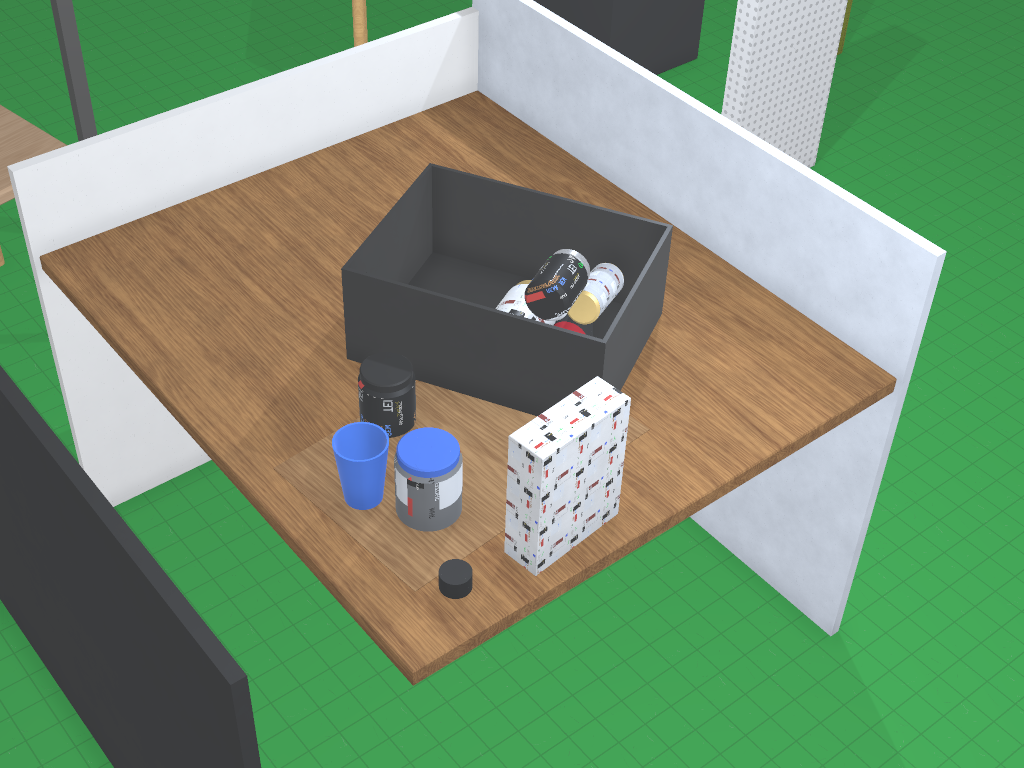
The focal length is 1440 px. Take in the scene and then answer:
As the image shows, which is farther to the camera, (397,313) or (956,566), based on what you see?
(956,566)

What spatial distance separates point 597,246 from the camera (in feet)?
7.29

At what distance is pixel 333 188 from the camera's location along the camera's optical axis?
8.198ft

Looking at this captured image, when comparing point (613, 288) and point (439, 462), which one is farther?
point (613, 288)

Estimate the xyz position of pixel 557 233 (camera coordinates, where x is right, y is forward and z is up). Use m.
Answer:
(0.071, 2.238, 0.234)

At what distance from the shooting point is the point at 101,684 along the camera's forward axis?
2106 millimetres

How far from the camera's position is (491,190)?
2236 millimetres

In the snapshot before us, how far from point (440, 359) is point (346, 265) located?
19.1 cm

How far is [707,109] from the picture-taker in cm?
228.0

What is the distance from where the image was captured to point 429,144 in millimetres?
2612

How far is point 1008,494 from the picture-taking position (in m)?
2.84

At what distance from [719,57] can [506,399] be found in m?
2.32

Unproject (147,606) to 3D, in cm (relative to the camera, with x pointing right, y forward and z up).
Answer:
(-42.0, 165.9, -25.6)

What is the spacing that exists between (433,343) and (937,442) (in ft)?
4.37

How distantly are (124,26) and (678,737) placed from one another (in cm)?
276.0

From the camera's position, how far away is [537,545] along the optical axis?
1.82 meters

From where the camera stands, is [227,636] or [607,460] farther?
[227,636]
